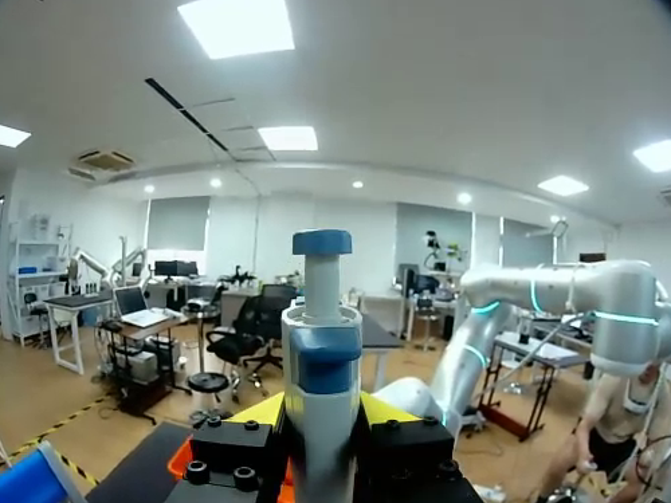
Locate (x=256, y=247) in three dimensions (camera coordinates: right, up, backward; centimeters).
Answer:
(-148.3, 9.3, -528.2)

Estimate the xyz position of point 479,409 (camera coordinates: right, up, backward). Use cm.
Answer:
(136.3, -139.9, -208.1)

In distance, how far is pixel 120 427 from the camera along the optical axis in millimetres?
1320

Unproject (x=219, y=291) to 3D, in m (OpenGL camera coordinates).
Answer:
(-1.088, -0.361, -2.501)

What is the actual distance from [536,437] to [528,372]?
1862 millimetres

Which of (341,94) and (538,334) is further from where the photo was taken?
(538,334)

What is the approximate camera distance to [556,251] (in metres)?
5.233

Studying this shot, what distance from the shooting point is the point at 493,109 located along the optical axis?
1.926 m

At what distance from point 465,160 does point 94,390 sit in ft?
15.484

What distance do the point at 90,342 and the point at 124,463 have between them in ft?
12.355

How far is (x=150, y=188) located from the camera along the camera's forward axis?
445.2 centimetres

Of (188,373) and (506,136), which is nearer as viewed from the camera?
(506,136)

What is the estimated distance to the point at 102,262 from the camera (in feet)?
13.379

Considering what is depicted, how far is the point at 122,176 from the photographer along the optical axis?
3641 millimetres

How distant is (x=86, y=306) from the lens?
6.772 feet

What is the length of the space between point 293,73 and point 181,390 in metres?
2.856

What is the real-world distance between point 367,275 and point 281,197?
221.4 cm

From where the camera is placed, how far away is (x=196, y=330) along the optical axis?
4052mm

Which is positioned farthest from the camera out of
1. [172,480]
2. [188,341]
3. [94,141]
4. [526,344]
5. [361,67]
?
[188,341]

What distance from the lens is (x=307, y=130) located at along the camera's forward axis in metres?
2.783

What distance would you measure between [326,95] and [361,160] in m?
1.582

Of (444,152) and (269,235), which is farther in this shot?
(269,235)

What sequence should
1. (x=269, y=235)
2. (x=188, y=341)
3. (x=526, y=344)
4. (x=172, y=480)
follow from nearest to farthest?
(x=172, y=480), (x=526, y=344), (x=188, y=341), (x=269, y=235)
